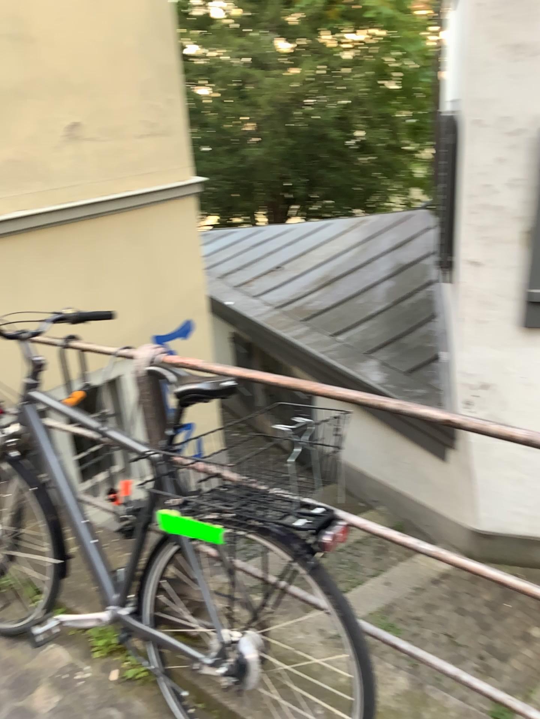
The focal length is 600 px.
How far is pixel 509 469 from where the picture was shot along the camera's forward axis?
4.26 meters

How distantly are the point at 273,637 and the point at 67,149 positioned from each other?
3.23 m

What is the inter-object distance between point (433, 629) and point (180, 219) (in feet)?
11.5

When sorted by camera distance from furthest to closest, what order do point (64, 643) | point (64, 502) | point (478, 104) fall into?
point (478, 104) > point (64, 643) > point (64, 502)

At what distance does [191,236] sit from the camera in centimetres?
474

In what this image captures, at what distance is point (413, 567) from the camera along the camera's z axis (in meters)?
4.56

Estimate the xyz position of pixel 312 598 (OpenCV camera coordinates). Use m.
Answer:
(0.14, 0.80, 1.99)

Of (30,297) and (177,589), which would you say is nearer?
(177,589)

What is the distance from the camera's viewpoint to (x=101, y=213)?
4.09 m

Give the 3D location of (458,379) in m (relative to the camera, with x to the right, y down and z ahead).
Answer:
(1.31, 0.15, 4.18)

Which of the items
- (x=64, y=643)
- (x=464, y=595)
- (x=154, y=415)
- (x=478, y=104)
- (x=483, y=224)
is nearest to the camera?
(x=154, y=415)

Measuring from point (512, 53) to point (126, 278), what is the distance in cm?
285

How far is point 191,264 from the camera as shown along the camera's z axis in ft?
15.8

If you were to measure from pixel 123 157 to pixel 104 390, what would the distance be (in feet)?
5.58

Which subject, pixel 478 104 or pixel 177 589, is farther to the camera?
pixel 478 104

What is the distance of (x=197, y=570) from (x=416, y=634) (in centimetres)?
289

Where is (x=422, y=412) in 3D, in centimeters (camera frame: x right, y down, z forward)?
(31, 11, 122)

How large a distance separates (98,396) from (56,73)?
88.0 inches

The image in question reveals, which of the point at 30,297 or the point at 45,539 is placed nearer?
the point at 45,539

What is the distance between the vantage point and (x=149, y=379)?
1.66 metres

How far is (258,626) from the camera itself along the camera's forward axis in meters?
1.58

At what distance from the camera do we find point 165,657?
5.71ft

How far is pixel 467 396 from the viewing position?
4172 millimetres
